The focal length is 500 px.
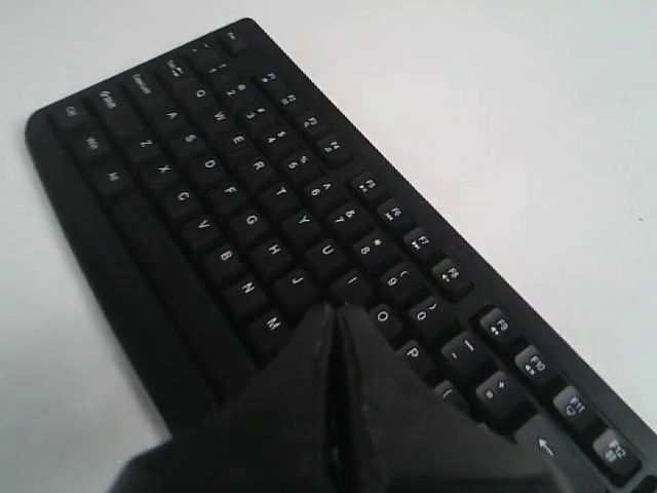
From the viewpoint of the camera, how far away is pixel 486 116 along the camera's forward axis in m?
0.287

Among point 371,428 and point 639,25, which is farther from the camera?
point 639,25

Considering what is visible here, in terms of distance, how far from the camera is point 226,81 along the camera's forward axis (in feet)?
0.878

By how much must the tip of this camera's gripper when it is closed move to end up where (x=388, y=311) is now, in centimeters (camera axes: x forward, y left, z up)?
(8.6, -2.3, -0.1)

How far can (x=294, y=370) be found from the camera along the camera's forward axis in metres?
0.085

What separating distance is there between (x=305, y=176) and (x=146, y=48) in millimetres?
145

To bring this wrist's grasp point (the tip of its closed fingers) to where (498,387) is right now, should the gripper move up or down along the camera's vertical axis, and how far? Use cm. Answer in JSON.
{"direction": "down", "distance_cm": 2.7}

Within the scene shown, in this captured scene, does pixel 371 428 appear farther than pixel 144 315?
No

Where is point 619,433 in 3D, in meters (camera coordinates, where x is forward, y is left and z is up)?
(0.189, -0.108, -0.076)

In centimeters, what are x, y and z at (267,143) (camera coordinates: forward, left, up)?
(24.7, 2.9, 4.1)

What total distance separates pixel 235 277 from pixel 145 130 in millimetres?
95

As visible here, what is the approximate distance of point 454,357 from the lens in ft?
0.647

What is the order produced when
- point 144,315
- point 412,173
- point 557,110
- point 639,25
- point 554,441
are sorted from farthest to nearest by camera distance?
1. point 639,25
2. point 557,110
3. point 412,173
4. point 144,315
5. point 554,441

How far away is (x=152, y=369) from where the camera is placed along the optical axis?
0.659ft

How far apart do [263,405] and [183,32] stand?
0.293m

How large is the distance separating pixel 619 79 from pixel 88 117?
0.980ft

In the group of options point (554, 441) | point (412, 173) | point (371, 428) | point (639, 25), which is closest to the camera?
point (371, 428)

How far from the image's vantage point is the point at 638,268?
242mm

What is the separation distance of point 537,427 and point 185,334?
138 mm

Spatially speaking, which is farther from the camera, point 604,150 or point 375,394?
point 604,150

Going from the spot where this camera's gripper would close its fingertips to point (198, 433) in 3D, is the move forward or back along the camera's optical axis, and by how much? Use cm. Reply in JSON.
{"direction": "back", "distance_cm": 5.6}

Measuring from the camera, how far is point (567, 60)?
1.021 ft

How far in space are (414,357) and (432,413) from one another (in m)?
0.131

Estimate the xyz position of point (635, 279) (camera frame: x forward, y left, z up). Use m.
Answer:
(0.239, -0.144, -0.025)

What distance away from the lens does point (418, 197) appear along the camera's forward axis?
0.236 m

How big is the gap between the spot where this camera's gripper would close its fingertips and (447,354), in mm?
90

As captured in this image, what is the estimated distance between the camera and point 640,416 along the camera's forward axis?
0.208 metres
